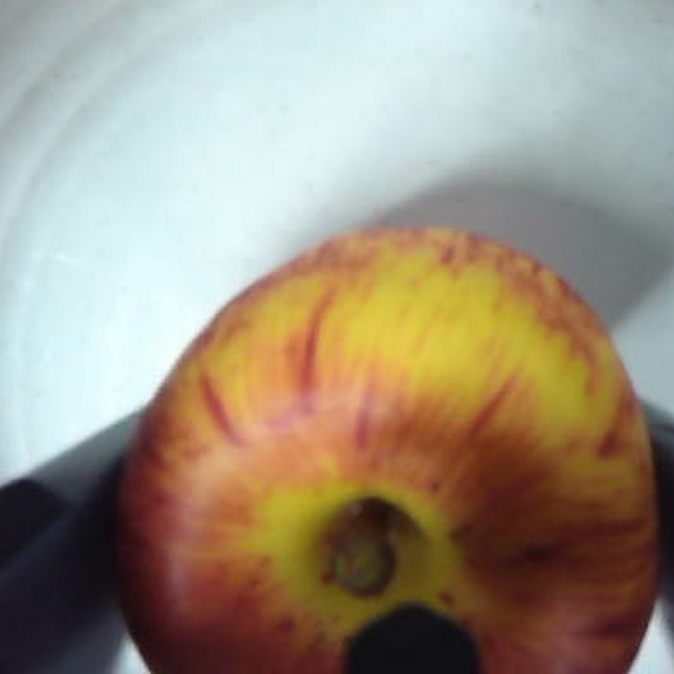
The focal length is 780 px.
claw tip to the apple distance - 53 mm.
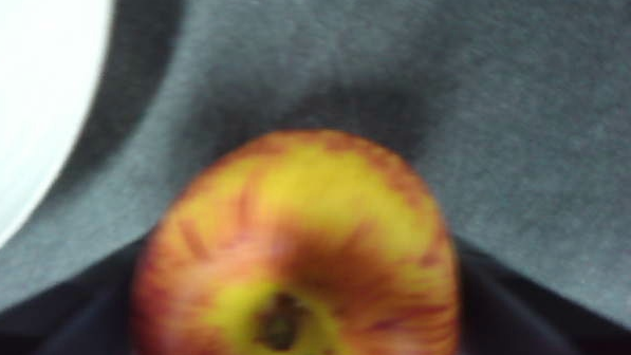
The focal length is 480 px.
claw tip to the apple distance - 49 mm.
